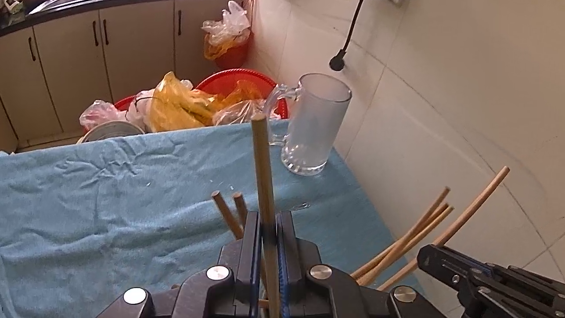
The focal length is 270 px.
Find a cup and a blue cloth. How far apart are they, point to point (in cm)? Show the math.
Cup: pixel (321, 97), depth ≈ 39.3 cm
Blue cloth: pixel (70, 226), depth ≈ 29.5 cm
Gap across the image ≈ 40.5 cm
Depth gap = 39.3 - 29.5 = 9.8 cm
Distance = sqrt(gap across the image^2 + depth gap^2) = sqrt(40.5^2 + 9.8^2) = 41.7 cm
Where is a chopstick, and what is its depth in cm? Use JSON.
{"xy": [458, 224], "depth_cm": 14.1}
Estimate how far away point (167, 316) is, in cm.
6.0
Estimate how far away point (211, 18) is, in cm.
118.8
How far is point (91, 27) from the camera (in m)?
0.97
